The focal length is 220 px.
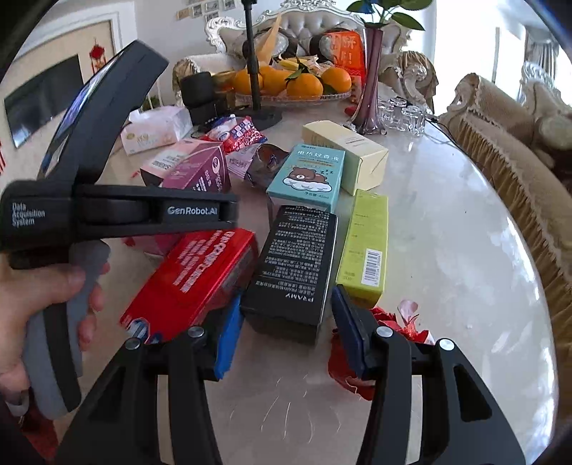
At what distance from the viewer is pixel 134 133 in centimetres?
32.2

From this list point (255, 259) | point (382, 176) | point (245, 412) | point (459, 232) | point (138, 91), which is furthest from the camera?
point (382, 176)

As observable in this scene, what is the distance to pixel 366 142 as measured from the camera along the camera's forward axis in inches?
8.10

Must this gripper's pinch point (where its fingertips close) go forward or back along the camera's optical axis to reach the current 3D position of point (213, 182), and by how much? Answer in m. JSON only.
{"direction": "forward", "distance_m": 0.060}

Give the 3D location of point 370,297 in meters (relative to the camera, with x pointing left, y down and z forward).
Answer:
(-0.047, 0.036, 0.117)

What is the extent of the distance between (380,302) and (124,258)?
22.8cm

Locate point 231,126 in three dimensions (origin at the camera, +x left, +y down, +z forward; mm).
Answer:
(83, -153, 279)

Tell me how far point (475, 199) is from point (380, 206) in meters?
0.186

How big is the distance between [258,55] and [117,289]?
0.648m

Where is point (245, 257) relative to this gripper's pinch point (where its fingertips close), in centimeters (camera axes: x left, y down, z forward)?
(2.8, -2.2, 0.2)

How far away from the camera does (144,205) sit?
7.4 centimetres

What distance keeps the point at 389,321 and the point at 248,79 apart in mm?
514

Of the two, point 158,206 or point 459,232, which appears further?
point 459,232

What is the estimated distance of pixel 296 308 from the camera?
99mm

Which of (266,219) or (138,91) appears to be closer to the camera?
(138,91)

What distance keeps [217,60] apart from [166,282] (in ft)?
5.626

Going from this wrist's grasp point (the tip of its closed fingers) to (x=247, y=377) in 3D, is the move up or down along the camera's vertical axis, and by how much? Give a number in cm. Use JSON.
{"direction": "down", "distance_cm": 4.8}

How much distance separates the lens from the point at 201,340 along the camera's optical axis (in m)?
0.069

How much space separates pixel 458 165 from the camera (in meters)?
0.273

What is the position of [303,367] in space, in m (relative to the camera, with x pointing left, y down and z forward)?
(-0.008, 0.078, 0.112)

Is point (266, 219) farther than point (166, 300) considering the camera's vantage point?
Yes

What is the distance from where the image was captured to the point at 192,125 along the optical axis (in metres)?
0.396

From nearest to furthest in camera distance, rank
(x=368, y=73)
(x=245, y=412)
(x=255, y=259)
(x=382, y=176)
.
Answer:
(x=245, y=412) < (x=255, y=259) < (x=382, y=176) < (x=368, y=73)

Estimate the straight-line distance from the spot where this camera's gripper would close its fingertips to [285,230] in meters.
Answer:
0.039

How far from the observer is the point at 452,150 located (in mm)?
311

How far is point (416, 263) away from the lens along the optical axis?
156mm

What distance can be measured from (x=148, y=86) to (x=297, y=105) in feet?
1.297
